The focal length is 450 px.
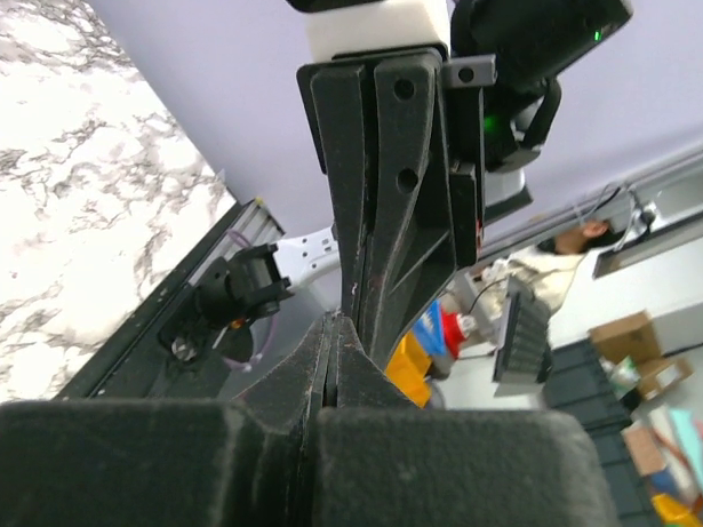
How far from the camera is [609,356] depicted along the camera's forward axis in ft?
8.937

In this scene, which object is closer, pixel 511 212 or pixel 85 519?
pixel 85 519

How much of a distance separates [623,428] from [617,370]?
0.449 m

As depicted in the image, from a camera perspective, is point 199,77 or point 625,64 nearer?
point 625,64

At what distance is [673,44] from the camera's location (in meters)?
0.647

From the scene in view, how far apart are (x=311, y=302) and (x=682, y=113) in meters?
0.711

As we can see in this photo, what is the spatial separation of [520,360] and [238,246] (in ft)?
1.703

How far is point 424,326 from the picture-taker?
112.0 cm

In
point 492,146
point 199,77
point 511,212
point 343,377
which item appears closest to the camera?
point 343,377

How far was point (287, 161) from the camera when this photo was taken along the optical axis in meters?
0.833

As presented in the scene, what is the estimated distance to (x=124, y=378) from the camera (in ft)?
1.595

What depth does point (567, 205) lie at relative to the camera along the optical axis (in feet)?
2.540

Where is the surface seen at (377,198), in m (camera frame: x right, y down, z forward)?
(0.011, -0.026, 0.180)

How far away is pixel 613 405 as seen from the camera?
2.358m

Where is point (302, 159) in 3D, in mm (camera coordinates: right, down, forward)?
(-90, -191, 827)

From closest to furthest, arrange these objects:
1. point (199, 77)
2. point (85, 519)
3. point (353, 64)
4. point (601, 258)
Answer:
point (85, 519) → point (353, 64) → point (601, 258) → point (199, 77)

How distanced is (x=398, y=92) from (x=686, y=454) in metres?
2.617

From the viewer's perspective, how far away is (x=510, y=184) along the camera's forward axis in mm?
468

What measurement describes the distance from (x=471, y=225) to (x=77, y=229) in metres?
0.479

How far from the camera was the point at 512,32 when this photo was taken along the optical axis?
0.733ft

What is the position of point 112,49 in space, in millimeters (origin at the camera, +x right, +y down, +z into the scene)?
(-371, -332, 693)

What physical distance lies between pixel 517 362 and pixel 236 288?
47.1cm

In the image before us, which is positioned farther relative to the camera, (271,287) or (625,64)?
(625,64)
